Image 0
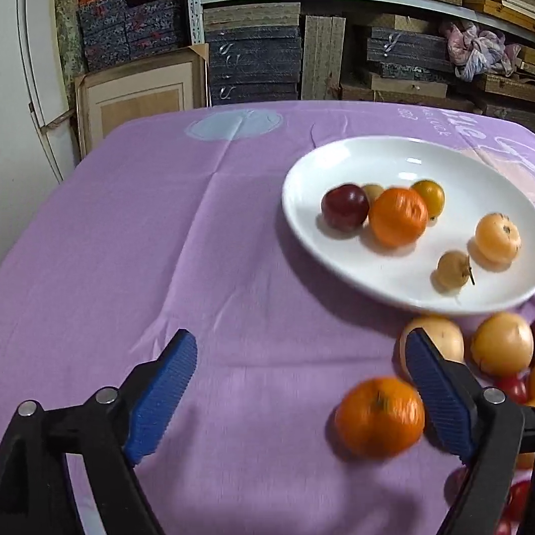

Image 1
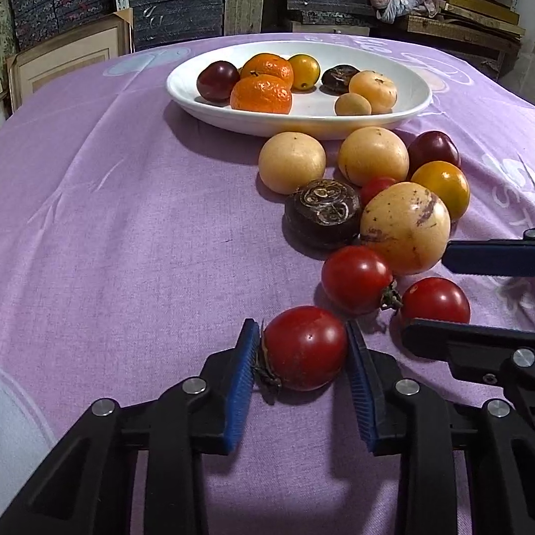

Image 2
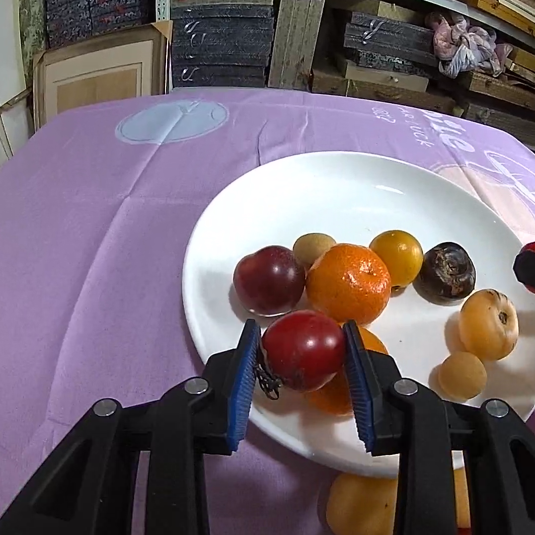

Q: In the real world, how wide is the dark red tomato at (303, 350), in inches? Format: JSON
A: {"value_in": 1.2}
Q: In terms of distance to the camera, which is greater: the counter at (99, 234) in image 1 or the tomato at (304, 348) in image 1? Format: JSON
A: {"value": "counter"}
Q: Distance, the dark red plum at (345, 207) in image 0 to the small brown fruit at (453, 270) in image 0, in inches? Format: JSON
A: {"value_in": 3.8}
